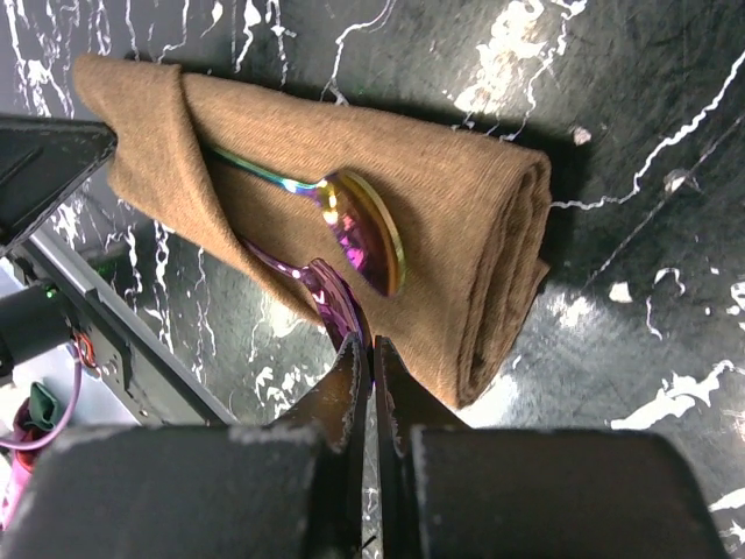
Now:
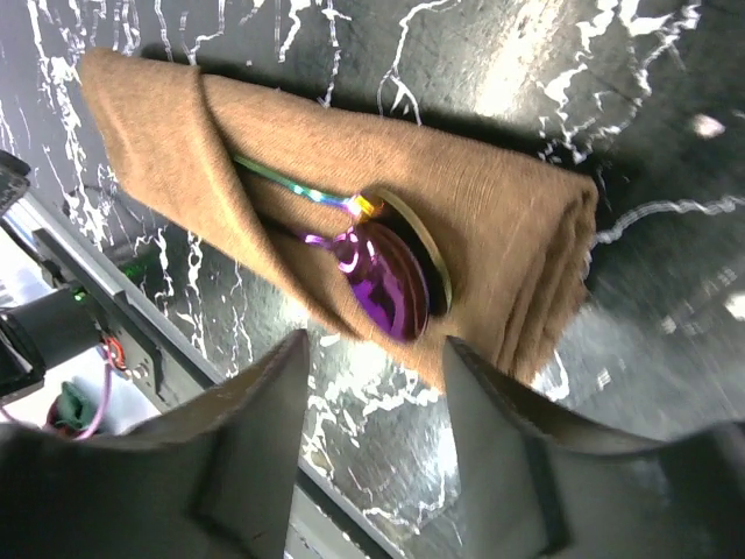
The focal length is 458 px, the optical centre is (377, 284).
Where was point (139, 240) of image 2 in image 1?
[109, 237]
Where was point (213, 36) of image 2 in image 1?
[177, 46]
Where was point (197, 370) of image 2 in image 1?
[164, 366]
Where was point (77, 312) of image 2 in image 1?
[47, 308]
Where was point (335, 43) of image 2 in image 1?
[283, 57]
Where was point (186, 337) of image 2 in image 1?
[154, 332]
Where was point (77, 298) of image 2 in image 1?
[48, 295]
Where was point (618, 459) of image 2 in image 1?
on the gripper
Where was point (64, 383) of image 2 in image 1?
[34, 384]
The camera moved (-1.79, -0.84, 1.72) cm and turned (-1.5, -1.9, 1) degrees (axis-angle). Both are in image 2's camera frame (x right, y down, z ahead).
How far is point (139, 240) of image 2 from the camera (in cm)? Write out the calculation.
Same point in image 1: (109, 237)
Lens distortion: small
Corrected for the turn = (109, 237) rotated by (1.5, 1.9, -1) degrees = (127, 230)
Disparity in x = 127 − 139 = -12 px
Pixels from centre = 127 − 377 = -250 px
Depth = (focal length × move right − pixels from centre × move ahead) / disparity = (458 × (-1.79) − (-250) × 1.72) / (-12) = (-819.82 − (-430)) / (-12) = -389.82 / (-12) = 32.5 cm
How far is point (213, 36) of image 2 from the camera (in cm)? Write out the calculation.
Same point in image 1: (177, 46)
Lens distortion: small
Corrected for the turn = (177, 46) rotated by (1.5, 1.9, -1) degrees = (188, 37)
Disparity in x = 188 − 213 = -25 px
Pixels from centre = 188 − 377 = -189 px
Depth = (focal length × move right − pixels from centre × move ahead) / disparity = (458 × (-1.79) − (-189) × 1.72) / (-25) = (-819.82 − (-325.08)) / (-25) = -494.74 / (-25) = 19.8 cm
